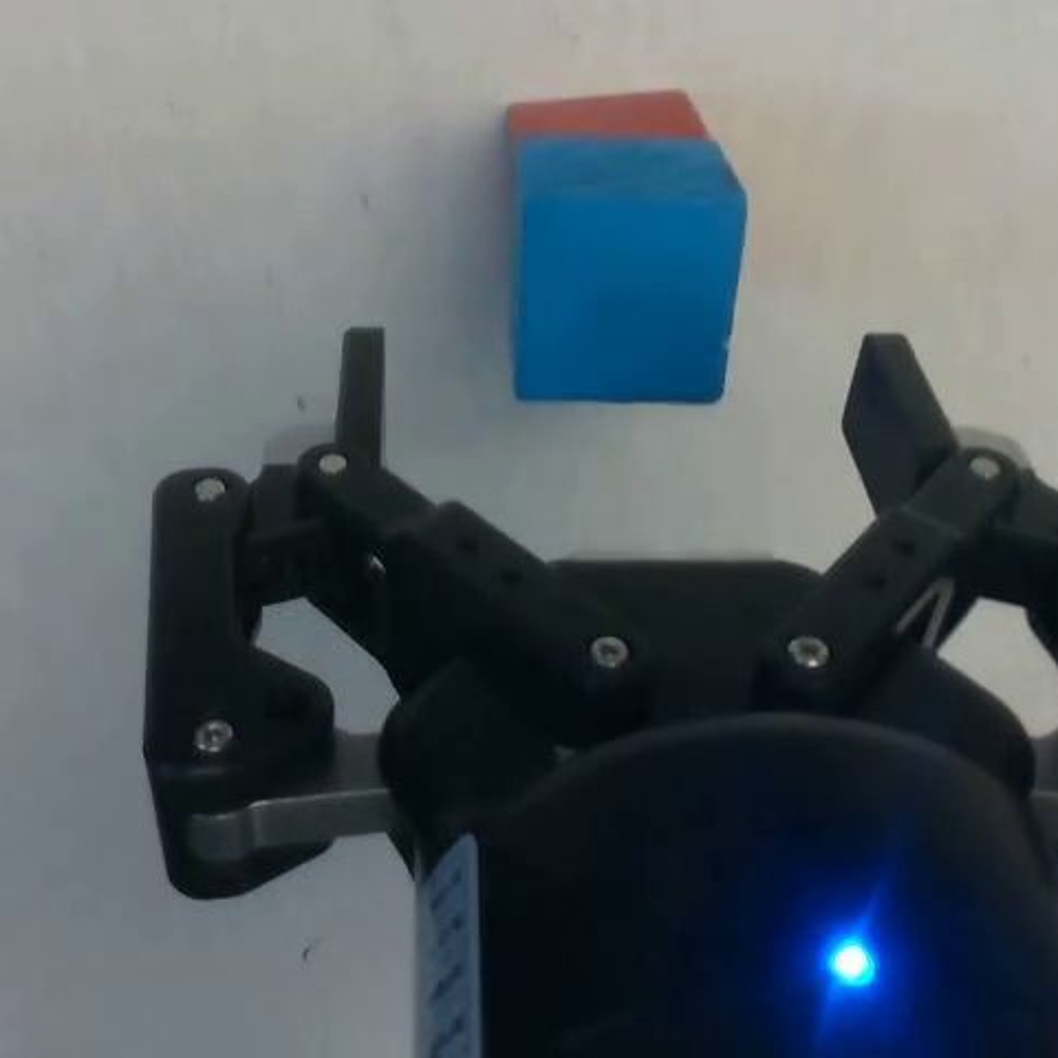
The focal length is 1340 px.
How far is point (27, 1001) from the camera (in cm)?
56.7
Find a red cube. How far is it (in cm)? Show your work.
Location: (607, 115)
Endpoints: (508, 115), (699, 115)
Apparent span = 699 - 508 = 191 px
Real span: about 5.1 cm
Distance = focal length * real span / apparent span = 1340 * 5.1 / 191 = 35.8 cm
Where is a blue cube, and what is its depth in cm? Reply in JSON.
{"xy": [624, 270], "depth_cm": 29.3}
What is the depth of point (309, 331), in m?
0.410
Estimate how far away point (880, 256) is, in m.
0.396
